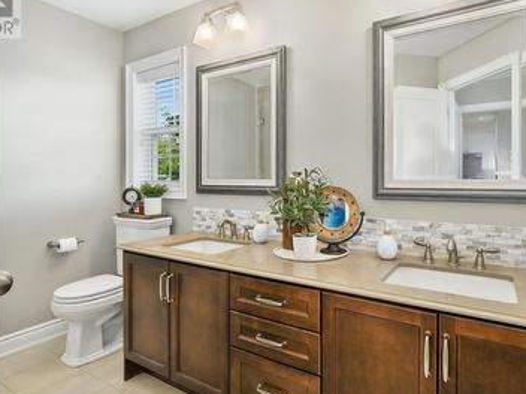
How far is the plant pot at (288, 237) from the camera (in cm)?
181.1
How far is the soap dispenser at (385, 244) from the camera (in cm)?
167.5
